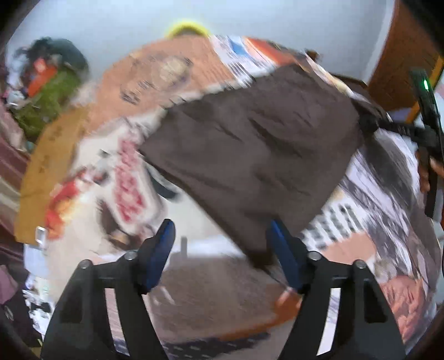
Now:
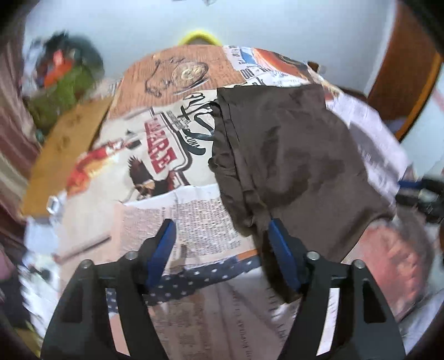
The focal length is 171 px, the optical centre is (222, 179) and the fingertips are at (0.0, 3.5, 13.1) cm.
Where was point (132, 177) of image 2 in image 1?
[102, 223]
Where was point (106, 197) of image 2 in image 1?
[81, 245]
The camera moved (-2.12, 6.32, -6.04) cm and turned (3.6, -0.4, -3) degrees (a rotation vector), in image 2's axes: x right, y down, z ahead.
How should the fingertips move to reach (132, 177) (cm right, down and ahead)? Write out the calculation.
Same point in image 1: (102, 223)
Lens distortion: too large to triangulate
Depth ≈ 23.3 cm
Right of the camera ≈ -13.7 cm
Down from the camera ≈ -0.3 cm
Offset = (right, down, depth) - fingertips = (-13.7, -0.3, 23.3) - (0.0, 3.5, 13.1) = (-13.7, -3.8, 10.2) cm
If I closed now, would that point be between the fingertips? no
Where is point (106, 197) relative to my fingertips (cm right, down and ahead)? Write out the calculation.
Same point in image 1: (81, 245)
Lens distortion: too large to triangulate
Depth ≈ 21.6 cm
Right of the camera ≈ -17.7 cm
Down from the camera ≈ 2.8 cm
Offset = (right, down, depth) - fingertips = (-17.7, 2.8, 21.6) - (0.0, 3.5, 13.1) = (-17.7, -0.7, 8.5) cm
If I closed now, would that point be between the fingertips? no
